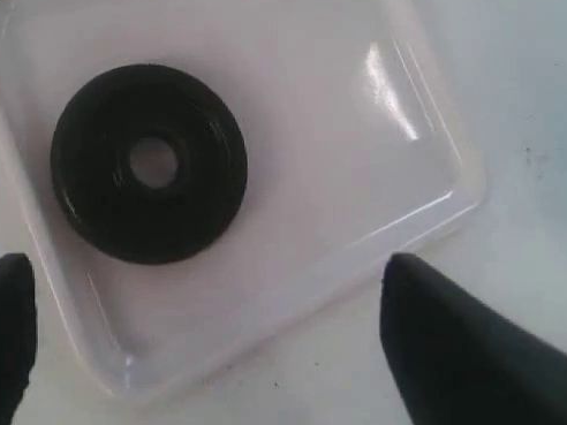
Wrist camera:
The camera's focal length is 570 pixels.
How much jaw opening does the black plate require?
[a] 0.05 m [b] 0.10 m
[b] 0.10 m
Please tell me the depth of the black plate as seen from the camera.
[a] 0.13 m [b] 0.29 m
[b] 0.29 m
